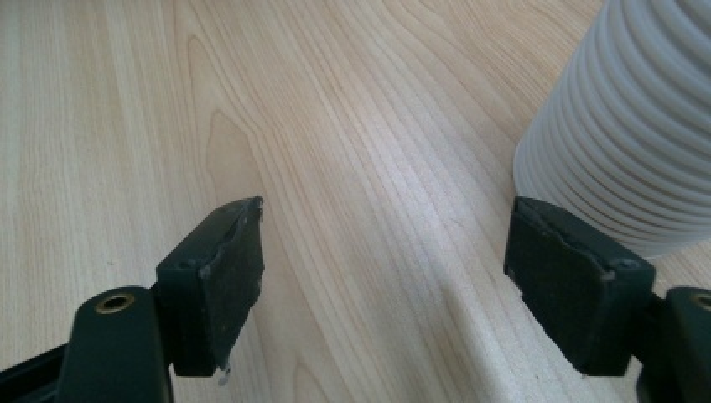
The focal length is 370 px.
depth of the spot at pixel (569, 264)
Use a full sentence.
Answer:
In this image, the depth of the spot at pixel (569, 264) is roughly 0.074m.
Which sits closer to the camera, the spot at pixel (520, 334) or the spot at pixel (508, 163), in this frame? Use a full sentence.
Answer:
Checking the spot at pixel (520, 334) against the spot at pixel (508, 163), the one with less depth is the spot at pixel (520, 334).
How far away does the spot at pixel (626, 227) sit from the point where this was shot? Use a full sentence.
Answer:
Measured from the camera, the spot at pixel (626, 227) is 0.116m away.
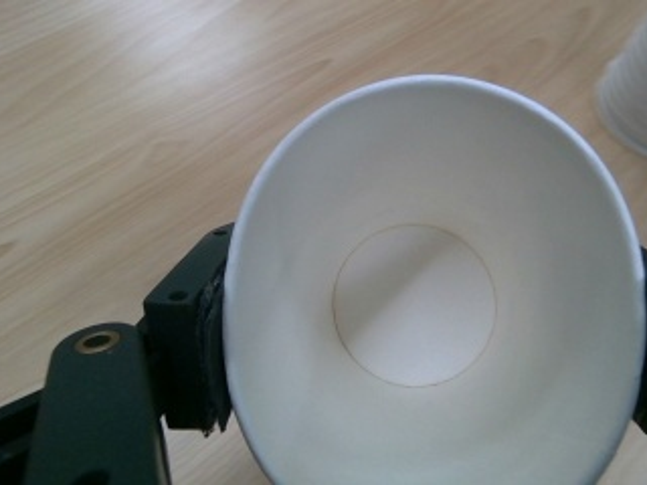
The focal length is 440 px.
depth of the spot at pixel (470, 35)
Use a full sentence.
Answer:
In this image, the depth of the spot at pixel (470, 35) is roughly 0.256m.
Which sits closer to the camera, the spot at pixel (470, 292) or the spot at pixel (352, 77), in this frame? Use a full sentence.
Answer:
Checking the spot at pixel (470, 292) against the spot at pixel (352, 77), the one with less depth is the spot at pixel (470, 292).
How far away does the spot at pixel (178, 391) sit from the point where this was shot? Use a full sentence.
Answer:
Measured from the camera, the spot at pixel (178, 391) is 0.071m away.
